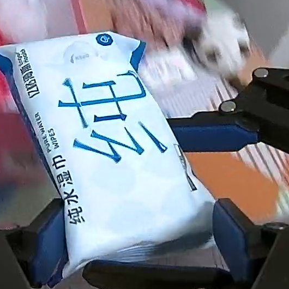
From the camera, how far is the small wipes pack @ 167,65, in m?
0.485 m.
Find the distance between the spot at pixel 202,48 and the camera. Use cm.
51.8 cm.
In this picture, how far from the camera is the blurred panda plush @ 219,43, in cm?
50.7 cm.
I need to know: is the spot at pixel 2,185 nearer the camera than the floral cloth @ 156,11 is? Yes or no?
Yes.
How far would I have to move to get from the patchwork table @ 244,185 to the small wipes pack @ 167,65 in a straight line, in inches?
6.6 in.
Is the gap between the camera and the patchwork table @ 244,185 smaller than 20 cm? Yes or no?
No.
